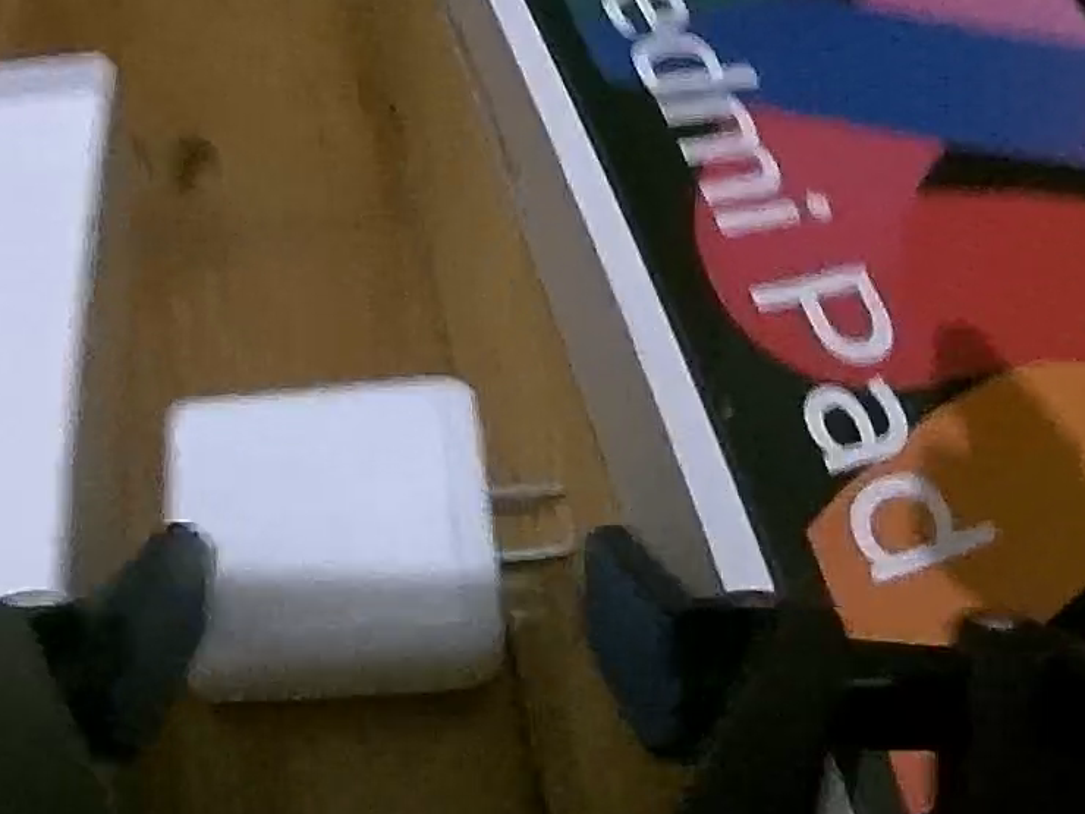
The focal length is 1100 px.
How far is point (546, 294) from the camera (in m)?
0.24
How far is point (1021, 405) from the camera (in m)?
0.17
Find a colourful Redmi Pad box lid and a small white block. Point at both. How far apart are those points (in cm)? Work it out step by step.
Colourful Redmi Pad box lid: pixel (933, 310), depth ≈ 18.5 cm
Small white block: pixel (339, 509), depth ≈ 17.8 cm
Difference in the image plane ≈ 11.3 cm
Depth difference = 18.5 - 17.8 = 0.7 cm
Straight-line distance = √(difference in the image plane² + depth difference²) = √(11.3² + 0.7²) = 11.3 cm
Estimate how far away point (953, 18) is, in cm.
23.1
